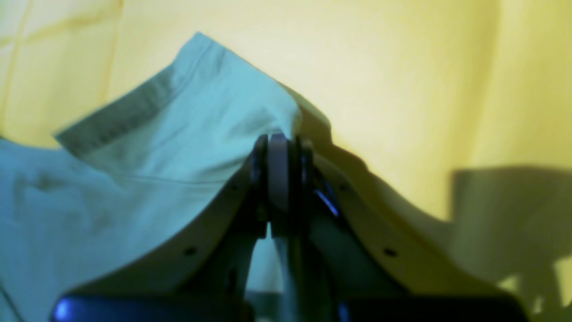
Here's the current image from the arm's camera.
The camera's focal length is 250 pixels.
Query: distance from camera to pixel (224, 95) (inches)? No need to be exact. Answer in a sentence.
Result: Pixel (224, 95) sits 6 inches from the camera.
Query: what is distance of pixel (488, 218) to the camera
(Unit: inches) No need to be exact. Answer in a sentence.
Result: Measured from the camera, pixel (488, 218) is 4 inches away.
Query: Depth comparison between pixel (174, 188) and pixel (401, 75): which is farther? Answer in a sentence.
Result: Between pixel (174, 188) and pixel (401, 75), the greater distance from the camera belongs to pixel (174, 188).
